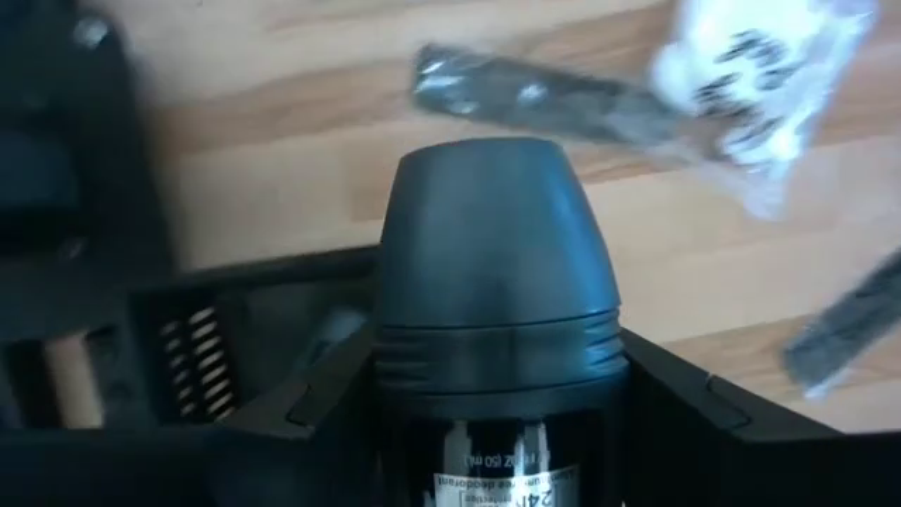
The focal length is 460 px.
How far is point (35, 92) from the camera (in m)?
0.177
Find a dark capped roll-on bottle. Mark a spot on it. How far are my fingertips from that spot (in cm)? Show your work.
Where the fingertips would meet: pixel (495, 337), depth ~ 11.0 cm
Dark capped roll-on bottle: pixel (494, 333), depth ~ 7.1 cm
Forward = object depth - fingertip depth = 7.1 - 11.0 = -3.9 cm
Right of the fingertips ~ -0.4 cm
Down from the fingertips ~ -0.7 cm
Straight-line distance = sqrt(forward**2 + right**2 + down**2) = sqrt((-3.9)**2 + (-0.4)**2 + (-0.7)**2) = 4.0 cm
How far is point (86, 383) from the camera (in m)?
0.215
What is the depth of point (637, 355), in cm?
8.3
